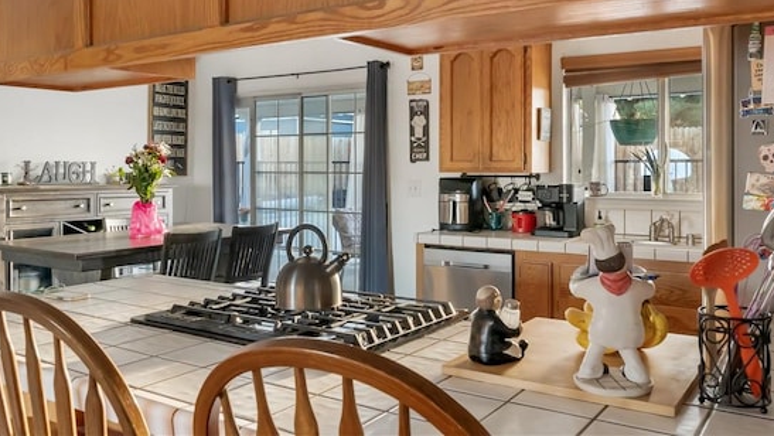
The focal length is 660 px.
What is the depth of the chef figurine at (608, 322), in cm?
116.4
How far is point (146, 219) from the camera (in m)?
4.137
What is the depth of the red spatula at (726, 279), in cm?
111.3
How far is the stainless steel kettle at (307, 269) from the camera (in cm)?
176.7
